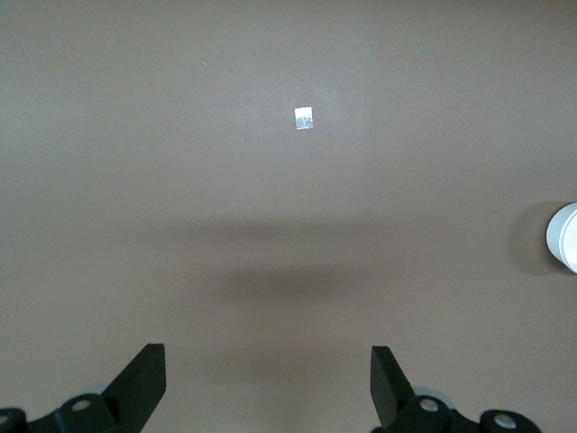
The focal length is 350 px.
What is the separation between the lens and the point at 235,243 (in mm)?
549

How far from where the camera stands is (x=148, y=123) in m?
0.51

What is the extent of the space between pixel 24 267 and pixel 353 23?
0.63 meters

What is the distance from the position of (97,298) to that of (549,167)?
0.74 metres

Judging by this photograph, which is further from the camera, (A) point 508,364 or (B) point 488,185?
(A) point 508,364

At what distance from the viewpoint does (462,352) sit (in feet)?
1.93

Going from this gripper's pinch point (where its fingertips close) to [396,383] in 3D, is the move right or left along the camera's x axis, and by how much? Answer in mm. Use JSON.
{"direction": "right", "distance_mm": 46}

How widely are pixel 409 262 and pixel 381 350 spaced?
1.447ft

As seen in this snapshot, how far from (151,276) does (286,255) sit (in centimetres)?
22.0

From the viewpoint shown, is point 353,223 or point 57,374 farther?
point 57,374

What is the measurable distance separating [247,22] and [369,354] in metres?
0.55

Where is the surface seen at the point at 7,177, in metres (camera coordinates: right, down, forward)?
(-0.430, -0.065, 0.525)

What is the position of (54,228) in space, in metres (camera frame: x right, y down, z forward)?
(-0.371, 0.013, 0.543)

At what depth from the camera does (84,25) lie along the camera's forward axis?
482 mm

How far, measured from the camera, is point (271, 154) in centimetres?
52.1

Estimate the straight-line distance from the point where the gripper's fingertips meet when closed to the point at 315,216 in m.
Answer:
0.39

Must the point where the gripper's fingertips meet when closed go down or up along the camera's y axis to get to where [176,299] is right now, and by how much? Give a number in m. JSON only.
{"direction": "down", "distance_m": 0.067}

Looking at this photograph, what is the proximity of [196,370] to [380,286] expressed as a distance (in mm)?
342

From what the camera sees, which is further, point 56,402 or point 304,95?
point 56,402

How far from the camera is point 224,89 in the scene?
0.50 m

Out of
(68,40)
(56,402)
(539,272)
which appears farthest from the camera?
(56,402)

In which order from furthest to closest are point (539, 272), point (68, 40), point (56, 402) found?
point (56, 402)
point (539, 272)
point (68, 40)

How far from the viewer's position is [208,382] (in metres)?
0.60

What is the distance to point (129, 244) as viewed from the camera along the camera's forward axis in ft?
1.80

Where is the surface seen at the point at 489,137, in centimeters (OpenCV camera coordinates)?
(29.6, -12.3, 51.7)

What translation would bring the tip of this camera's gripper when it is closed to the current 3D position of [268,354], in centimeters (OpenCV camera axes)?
(-2.9, 16.3, 42.3)

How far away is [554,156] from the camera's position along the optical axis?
0.52 meters
